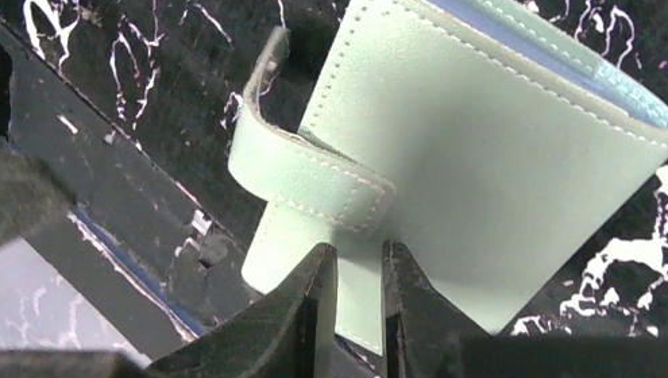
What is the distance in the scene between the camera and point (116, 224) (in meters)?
0.278

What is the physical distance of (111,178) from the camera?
26.4cm

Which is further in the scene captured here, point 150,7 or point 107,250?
point 107,250

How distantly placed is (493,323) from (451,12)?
8.4cm

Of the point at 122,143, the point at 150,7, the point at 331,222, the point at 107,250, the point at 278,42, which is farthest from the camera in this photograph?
the point at 107,250

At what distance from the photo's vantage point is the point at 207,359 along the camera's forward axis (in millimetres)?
76

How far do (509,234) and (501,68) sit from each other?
0.139 feet

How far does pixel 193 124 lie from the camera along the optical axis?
0.214 m

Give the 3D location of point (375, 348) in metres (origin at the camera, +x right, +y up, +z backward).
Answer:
(0.013, -0.047, -0.173)

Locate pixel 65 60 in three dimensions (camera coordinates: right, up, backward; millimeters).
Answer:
(-106, 51, -241)

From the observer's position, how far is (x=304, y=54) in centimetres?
17.3

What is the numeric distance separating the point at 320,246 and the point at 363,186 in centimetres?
1.7

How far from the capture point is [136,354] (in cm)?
31.9

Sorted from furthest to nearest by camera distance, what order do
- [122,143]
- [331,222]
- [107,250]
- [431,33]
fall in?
[107,250]
[122,143]
[331,222]
[431,33]

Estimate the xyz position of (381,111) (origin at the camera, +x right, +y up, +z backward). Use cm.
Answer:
(1.0, 1.7, -12.5)

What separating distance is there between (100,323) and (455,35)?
282mm

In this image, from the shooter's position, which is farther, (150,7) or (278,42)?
(150,7)

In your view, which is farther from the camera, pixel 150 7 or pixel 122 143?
pixel 122 143

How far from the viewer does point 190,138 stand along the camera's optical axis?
0.218 metres

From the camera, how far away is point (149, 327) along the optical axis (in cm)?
29.8

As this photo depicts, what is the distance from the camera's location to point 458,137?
0.123 metres

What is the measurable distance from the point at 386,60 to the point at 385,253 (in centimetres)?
4.4

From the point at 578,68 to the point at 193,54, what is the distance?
126mm
